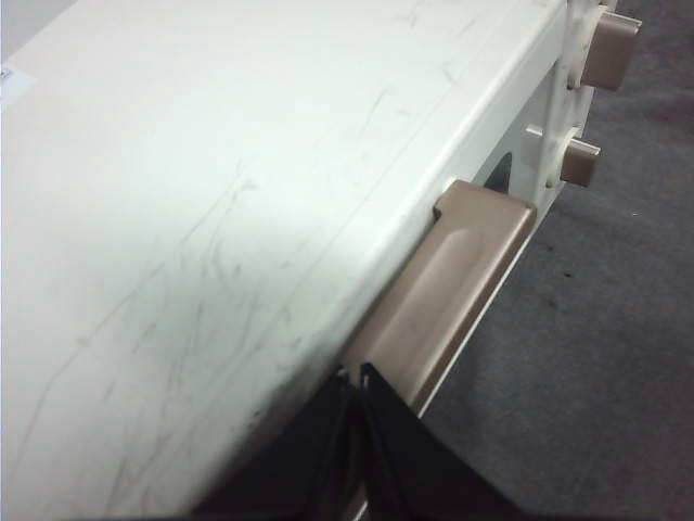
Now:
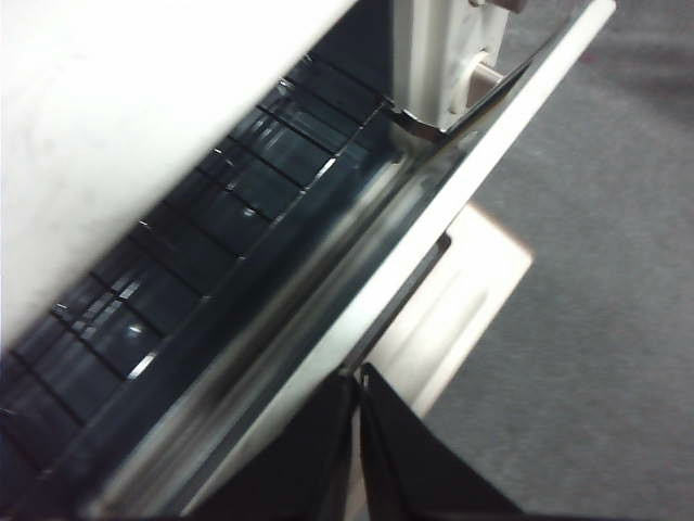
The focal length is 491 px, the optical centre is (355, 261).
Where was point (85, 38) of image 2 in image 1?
[254, 170]
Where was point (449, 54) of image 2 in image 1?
[549, 136]
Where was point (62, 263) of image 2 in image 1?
[268, 377]
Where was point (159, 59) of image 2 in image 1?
[324, 181]
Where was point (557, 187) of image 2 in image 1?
[662, 246]
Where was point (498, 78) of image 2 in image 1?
[594, 150]
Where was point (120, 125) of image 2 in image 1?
[300, 244]
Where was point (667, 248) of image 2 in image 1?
out of view
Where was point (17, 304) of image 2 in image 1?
[232, 421]
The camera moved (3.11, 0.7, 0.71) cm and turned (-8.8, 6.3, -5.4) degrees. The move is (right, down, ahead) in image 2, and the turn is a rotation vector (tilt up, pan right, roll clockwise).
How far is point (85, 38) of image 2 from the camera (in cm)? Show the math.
Same point in image 1: (254, 170)
Lens distortion: small
With the camera's turn undone = (254, 170) rotated by (8.8, -6.3, 5.4) degrees = (204, 72)
Parallax in x = 204 − 85 = 119 px
Pixels from centre = 204 − 355 = -151 px
Depth = (focal length × move right − pixels from centre × move ahead) / parallax = (491 × 3.11 − (-151) × 0.71) / 119 = (1527.01 − (-107.21)) / 119 = 1634.22 / 119 = 13.7 cm
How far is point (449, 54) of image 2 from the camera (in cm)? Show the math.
Same point in image 1: (549, 136)
Lens distortion: small
With the camera's turn undone = (549, 136) rotated by (8.8, -6.3, 5.4) degrees = (511, 75)
Parallax in x = 511 − 449 = 62 px
Pixels from centre = 511 − 355 = 156 px
Depth = (focal length × move right − pixels from centre × move ahead) / parallax = (491 × 3.11 − 156 × 0.71) / 62 = (1527.01 − 110.76) / 62 = 1416.25 / 62 = 22.8 cm
